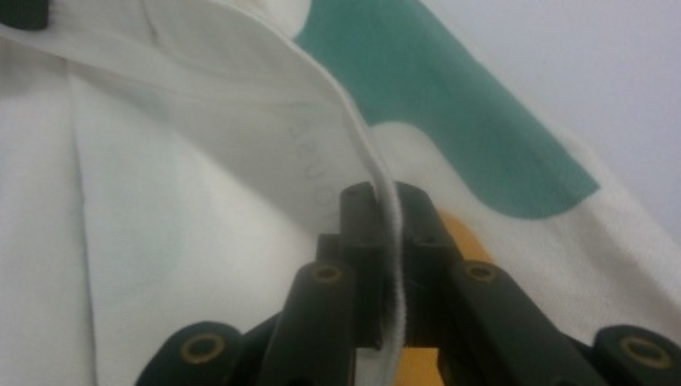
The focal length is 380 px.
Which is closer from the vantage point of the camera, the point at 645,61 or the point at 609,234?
the point at 609,234

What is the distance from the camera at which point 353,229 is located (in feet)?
0.270

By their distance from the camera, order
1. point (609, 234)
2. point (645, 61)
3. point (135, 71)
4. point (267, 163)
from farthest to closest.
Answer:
1. point (645, 61)
2. point (135, 71)
3. point (267, 163)
4. point (609, 234)

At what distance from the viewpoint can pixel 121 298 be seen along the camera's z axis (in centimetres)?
10.9

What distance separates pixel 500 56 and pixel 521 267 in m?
0.127

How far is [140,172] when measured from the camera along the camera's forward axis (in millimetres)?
144

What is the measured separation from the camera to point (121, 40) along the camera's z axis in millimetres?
160

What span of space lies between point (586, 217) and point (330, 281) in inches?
3.70

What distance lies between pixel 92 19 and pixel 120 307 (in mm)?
118

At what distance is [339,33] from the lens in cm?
16.3

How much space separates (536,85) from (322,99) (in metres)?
0.118

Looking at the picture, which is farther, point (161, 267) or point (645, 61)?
point (645, 61)

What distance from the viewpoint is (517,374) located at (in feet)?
0.153

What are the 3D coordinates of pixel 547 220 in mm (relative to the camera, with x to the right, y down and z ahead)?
(69, 9, 123)

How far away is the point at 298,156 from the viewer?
0.447 ft

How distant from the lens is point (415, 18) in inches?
5.84

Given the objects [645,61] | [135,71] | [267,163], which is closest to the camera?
[267,163]

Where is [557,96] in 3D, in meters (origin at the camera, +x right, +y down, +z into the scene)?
(0.107, -0.048, 0.183)

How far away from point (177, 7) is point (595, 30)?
0.213m

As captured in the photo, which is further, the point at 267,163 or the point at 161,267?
the point at 267,163

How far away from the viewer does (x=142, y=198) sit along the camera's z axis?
135 millimetres

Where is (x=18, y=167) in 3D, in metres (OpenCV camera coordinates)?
(-0.121, -0.010, 0.142)

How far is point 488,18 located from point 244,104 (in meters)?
0.153
